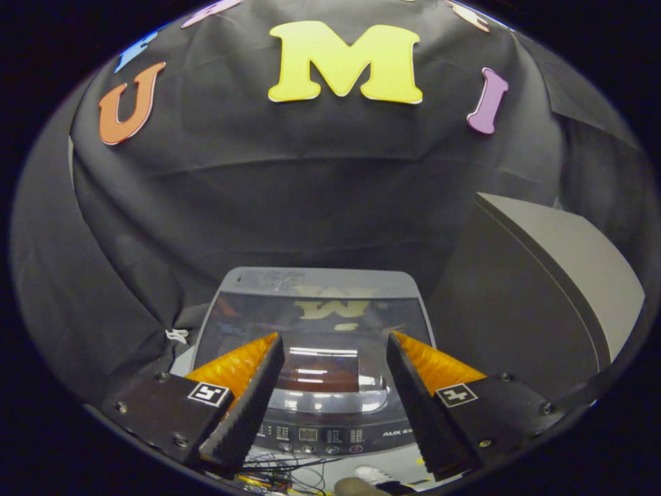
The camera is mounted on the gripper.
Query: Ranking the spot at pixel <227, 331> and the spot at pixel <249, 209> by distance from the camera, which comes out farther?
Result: The spot at pixel <249, 209>
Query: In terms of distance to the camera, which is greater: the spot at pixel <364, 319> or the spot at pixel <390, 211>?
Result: The spot at pixel <390, 211>
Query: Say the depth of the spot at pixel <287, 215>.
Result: 0.599 m
